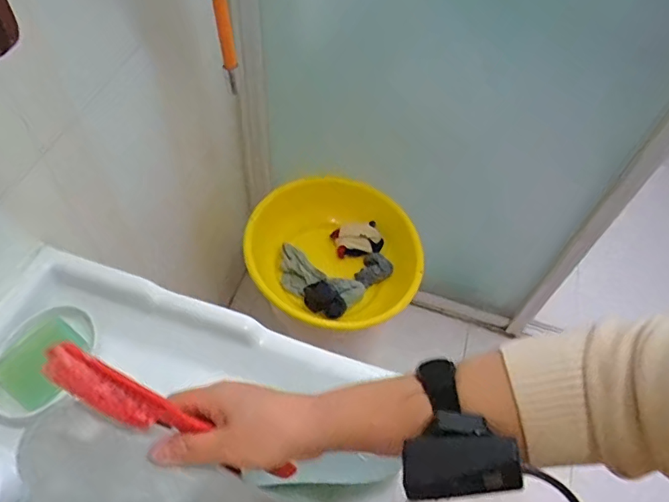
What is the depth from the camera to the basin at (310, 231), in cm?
110.4
